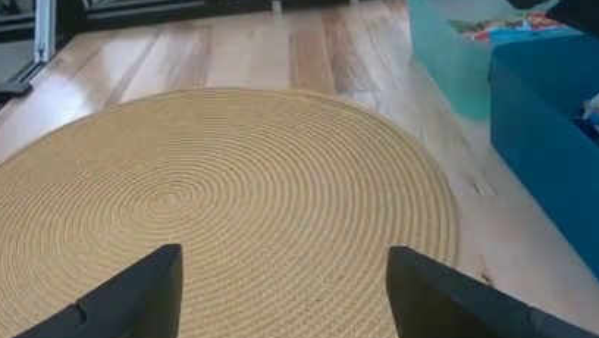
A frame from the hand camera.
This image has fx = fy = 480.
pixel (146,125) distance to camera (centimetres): 42.8
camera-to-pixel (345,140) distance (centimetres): 38.2
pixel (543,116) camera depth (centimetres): 28.2
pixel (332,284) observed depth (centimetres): 25.9
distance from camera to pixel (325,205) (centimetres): 31.7
